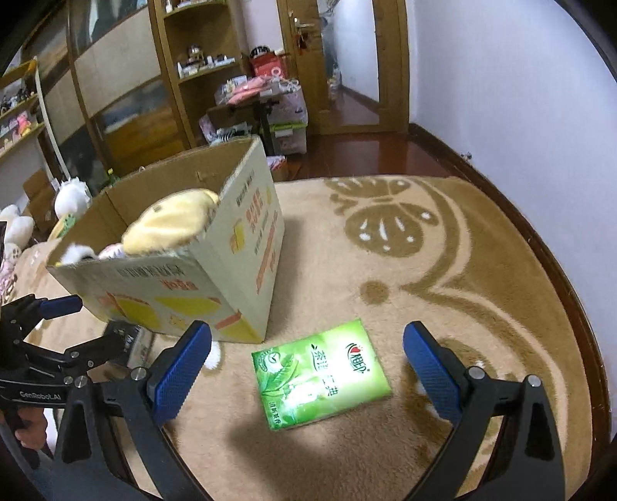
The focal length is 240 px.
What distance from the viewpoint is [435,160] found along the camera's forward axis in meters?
1.365

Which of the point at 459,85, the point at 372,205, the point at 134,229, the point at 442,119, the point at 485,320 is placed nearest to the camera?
the point at 134,229

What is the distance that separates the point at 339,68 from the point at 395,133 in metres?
0.778

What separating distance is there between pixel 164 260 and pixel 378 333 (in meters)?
0.151

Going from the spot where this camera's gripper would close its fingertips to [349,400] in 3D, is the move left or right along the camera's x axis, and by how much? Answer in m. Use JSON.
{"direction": "right", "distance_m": 0.023}

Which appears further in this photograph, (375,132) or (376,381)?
(375,132)

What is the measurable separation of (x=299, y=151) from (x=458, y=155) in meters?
1.028

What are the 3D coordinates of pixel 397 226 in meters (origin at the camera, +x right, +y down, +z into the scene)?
(0.101, -0.033, 0.252)

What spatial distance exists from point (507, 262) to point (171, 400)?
12.72 inches

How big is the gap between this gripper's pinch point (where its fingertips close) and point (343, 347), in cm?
2.8

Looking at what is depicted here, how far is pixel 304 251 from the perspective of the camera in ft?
0.790

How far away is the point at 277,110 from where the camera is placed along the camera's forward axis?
1.192 meters

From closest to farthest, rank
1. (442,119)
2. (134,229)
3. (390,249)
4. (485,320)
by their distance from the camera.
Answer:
(134,229) < (485,320) < (390,249) < (442,119)

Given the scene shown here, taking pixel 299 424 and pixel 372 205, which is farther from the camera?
pixel 372 205

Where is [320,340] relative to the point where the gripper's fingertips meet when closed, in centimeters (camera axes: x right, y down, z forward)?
(0.7, 1.5, 1.1)

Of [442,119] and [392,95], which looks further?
[392,95]

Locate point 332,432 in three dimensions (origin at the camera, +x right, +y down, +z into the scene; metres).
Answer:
(0.017, 0.117, 0.125)

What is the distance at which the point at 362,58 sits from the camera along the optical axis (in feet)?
4.434

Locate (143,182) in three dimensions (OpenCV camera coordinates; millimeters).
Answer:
(-196, -88, 227)

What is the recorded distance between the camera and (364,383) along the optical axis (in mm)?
119

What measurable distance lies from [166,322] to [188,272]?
0.304 feet

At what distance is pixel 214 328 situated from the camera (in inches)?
6.43

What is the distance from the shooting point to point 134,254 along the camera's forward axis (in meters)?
0.107

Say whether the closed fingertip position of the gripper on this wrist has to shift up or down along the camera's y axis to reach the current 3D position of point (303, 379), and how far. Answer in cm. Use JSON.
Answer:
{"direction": "down", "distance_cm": 3.5}

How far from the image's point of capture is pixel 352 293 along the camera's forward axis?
0.196 meters

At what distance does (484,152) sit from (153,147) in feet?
6.330

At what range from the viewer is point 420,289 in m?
0.190
